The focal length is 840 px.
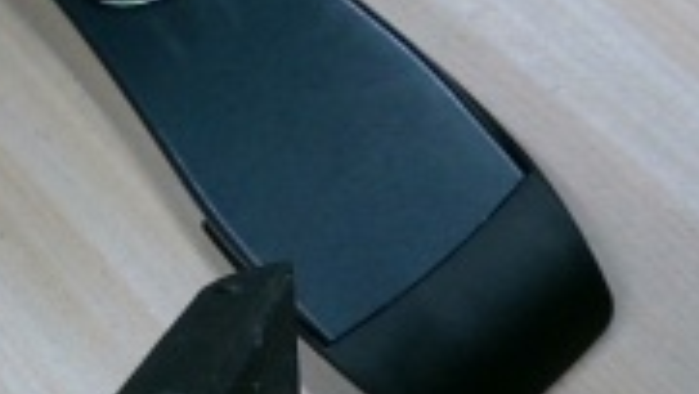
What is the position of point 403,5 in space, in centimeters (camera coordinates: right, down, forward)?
(1.1, -3.7, 17.0)

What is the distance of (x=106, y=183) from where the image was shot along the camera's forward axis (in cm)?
16.9

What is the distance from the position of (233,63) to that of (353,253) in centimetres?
4.3

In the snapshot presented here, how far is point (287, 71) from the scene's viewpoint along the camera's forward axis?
152 mm

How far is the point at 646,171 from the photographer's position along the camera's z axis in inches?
5.80

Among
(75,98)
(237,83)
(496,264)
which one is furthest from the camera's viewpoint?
(75,98)

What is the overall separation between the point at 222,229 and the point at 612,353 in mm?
69

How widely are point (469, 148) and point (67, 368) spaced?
3.26 inches

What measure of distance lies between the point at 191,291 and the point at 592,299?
0.073 metres

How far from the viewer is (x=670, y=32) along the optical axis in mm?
156

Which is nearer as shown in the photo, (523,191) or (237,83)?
(523,191)

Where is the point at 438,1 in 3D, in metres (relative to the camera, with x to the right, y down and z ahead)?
(0.018, -0.038, 0.168)

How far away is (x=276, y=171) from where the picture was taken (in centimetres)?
14.5

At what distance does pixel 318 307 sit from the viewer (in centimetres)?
13.3

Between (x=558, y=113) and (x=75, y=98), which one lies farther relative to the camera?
(x=75, y=98)

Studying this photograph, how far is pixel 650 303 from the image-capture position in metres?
0.139

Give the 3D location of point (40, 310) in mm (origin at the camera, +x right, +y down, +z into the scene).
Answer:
(-57, 22, 162)

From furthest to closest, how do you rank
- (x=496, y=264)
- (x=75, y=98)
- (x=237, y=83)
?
(x=75, y=98) > (x=237, y=83) > (x=496, y=264)

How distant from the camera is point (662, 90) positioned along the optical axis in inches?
5.99

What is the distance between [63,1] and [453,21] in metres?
0.073

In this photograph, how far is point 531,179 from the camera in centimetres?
13.4

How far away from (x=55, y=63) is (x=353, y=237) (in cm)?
8.2
